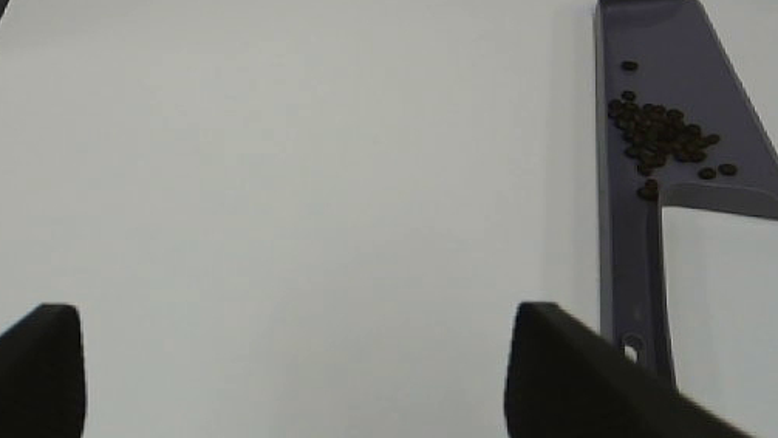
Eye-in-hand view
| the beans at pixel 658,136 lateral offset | Right: 23.8 centimetres |
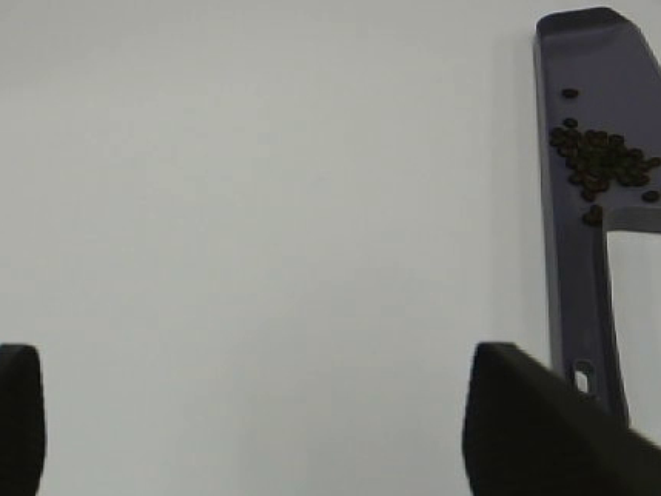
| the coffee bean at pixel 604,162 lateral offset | Right: 23.2 centimetres |
